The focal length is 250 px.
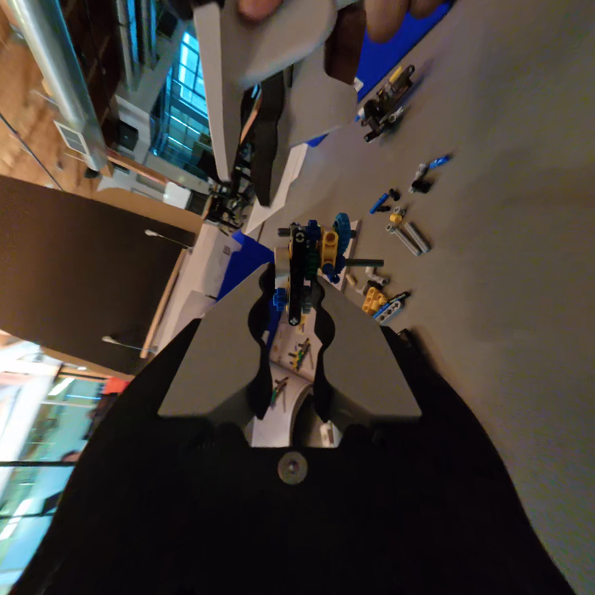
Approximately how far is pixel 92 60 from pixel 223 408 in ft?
22.443

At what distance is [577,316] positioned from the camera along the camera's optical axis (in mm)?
117

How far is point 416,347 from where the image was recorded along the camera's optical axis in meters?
0.177

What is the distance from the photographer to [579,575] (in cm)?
9.5

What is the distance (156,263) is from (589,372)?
544 mm

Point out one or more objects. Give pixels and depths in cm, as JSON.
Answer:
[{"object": "grey bench", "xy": [499, 354], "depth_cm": 13.8}, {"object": "half-built lego assembly", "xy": [309, 257], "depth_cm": 13.6}, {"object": "open instruction booklet", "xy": [289, 360], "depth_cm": 31.3}]

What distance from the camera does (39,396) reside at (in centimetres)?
443.1

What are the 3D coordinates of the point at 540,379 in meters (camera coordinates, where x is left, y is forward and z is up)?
(-0.118, 0.121, -0.040)

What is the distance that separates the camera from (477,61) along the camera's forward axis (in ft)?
0.704

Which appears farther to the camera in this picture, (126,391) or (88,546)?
(126,391)

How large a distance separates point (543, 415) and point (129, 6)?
7.234 metres

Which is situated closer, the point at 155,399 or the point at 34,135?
the point at 155,399

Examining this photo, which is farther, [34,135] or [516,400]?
[34,135]

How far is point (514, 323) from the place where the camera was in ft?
0.447

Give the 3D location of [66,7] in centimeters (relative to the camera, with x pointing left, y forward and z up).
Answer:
(311.0, 336.0, 389.8)

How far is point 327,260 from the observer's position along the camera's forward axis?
13.4 centimetres

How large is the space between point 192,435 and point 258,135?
162mm

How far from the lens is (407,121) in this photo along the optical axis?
272mm
